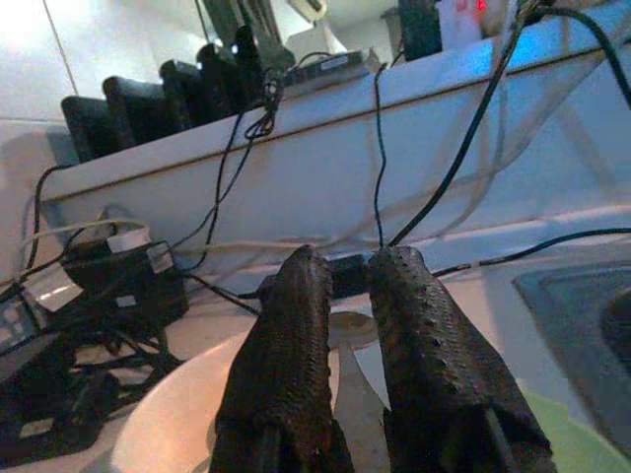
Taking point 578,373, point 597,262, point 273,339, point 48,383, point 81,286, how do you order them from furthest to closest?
point 81,286
point 597,262
point 48,383
point 578,373
point 273,339

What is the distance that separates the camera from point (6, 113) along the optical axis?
592mm

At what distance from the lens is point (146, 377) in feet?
1.203

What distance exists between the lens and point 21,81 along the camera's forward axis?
62.5 cm

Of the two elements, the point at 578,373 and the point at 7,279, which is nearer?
the point at 578,373

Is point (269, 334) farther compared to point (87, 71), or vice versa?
point (87, 71)

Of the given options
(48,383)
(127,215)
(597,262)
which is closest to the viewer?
(48,383)

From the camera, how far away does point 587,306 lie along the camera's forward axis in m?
0.318

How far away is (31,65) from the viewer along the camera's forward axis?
644mm

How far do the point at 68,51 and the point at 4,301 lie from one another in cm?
49.7

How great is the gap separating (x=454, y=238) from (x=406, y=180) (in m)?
0.088

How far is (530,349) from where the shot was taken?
0.284m

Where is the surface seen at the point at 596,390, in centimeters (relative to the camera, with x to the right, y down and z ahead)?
(16.3, 8.9, 22.9)

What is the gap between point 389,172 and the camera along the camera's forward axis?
1.469 ft

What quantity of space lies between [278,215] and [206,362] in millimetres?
290

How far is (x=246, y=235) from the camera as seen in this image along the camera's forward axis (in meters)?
0.528

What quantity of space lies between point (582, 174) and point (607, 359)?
8.97 inches

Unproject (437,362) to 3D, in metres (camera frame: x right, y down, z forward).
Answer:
(0.018, 0.019, 0.059)

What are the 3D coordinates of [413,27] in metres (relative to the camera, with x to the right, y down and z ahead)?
(0.114, -0.250, 0.466)

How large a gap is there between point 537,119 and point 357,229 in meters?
0.222

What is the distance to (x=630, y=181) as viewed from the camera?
0.396 m

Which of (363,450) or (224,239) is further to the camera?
(224,239)

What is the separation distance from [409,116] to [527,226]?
0.582 feet
